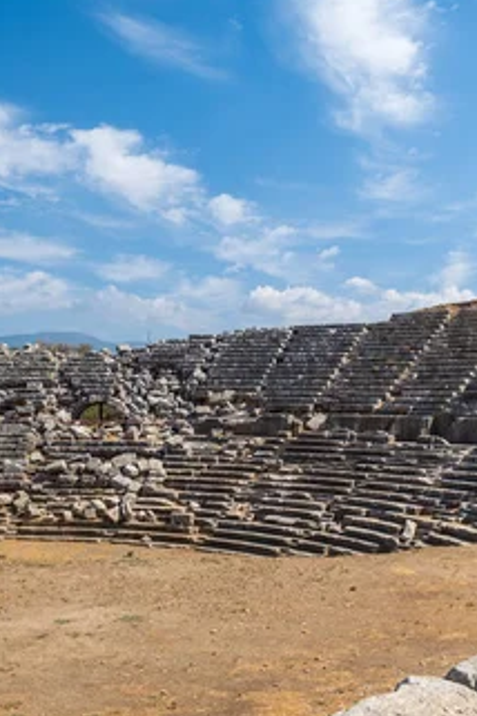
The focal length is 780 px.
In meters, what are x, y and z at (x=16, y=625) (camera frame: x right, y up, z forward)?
(-3.21, -3.91, 11.45)

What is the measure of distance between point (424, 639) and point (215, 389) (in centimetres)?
1764

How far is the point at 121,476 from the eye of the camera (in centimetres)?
2095

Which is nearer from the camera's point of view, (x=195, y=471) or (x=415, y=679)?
(x=415, y=679)

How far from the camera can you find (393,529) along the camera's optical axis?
1530cm

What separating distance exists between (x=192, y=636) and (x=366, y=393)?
13.8m

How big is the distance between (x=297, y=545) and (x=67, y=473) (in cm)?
829

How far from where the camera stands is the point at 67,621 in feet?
37.8

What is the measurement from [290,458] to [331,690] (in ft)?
43.0

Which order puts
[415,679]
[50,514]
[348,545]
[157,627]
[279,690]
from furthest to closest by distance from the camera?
[50,514] → [348,545] → [157,627] → [279,690] → [415,679]

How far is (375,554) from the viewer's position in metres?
14.5

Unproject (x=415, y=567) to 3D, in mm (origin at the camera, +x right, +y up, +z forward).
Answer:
(2943, -3491, 12593)

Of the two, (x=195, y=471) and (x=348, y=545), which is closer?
(x=348, y=545)

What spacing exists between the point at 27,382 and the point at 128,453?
19.9 ft

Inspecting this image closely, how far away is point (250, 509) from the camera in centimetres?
1850

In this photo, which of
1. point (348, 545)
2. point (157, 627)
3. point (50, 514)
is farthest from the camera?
point (50, 514)

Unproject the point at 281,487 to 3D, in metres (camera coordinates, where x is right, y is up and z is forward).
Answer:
(1.09, -3.24, 19.17)

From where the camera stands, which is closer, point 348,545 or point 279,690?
point 279,690

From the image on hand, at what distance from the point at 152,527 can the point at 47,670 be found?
30.9 feet

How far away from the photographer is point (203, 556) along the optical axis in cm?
1633

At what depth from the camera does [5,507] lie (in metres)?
20.5

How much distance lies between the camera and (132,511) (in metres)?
19.3

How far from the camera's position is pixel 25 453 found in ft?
75.1
